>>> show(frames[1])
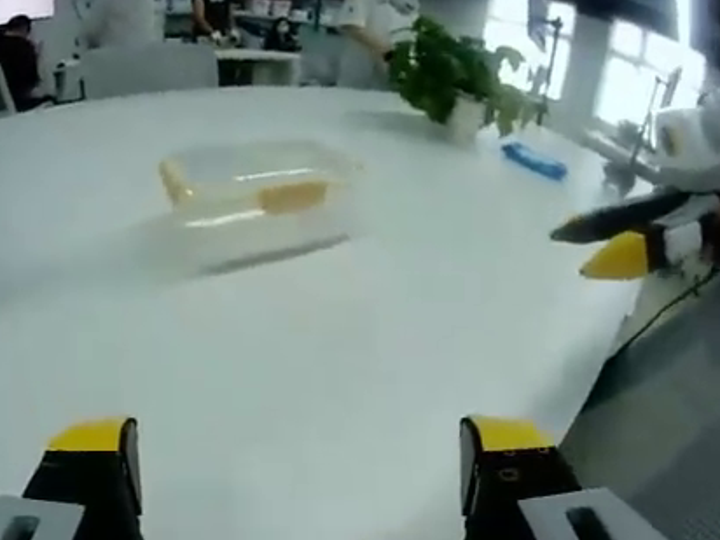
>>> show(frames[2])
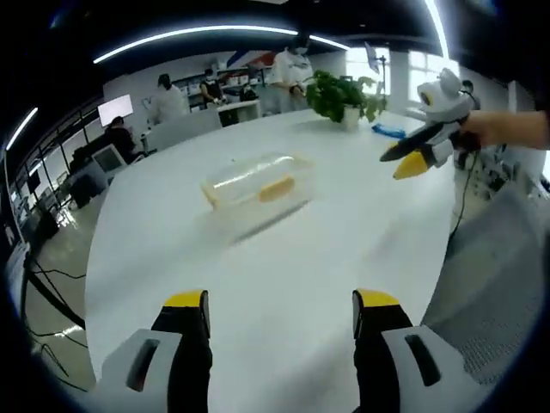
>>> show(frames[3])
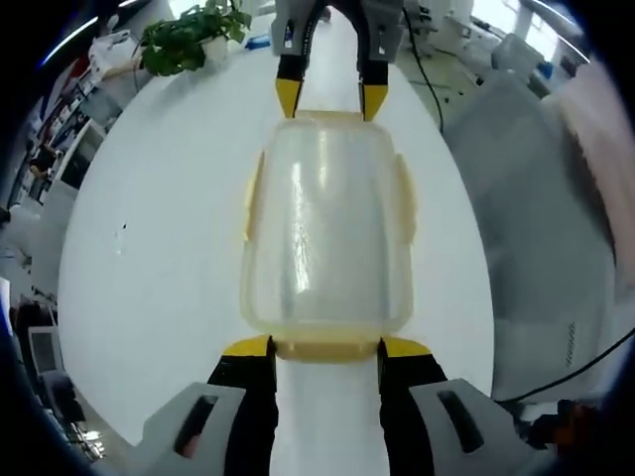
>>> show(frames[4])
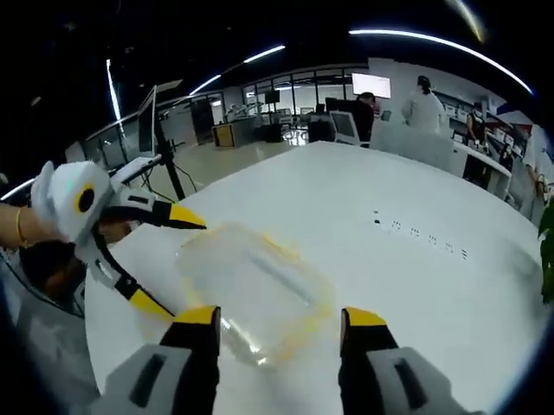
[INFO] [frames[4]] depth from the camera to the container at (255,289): 24 centimetres
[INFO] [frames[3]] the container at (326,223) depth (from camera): 17 centimetres
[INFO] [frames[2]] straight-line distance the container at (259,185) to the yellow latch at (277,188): 3 centimetres
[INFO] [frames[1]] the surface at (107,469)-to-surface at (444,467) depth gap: 13 centimetres
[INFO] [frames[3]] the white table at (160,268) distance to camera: 24 centimetres
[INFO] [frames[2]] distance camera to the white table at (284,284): 21 centimetres
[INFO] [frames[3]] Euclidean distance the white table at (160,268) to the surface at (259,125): 28 centimetres
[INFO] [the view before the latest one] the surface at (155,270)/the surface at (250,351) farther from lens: The surface at (155,270)
